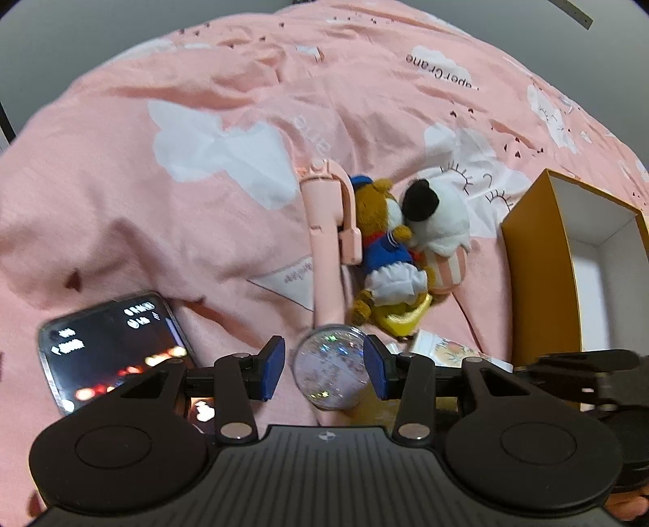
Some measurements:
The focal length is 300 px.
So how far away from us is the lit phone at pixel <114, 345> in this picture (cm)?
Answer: 10.9 cm
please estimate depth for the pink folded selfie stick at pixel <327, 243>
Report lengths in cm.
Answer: 24.7 cm
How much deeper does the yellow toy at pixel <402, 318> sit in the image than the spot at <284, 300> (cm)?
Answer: 6.5 cm
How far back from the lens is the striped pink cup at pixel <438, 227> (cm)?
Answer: 25.7 cm
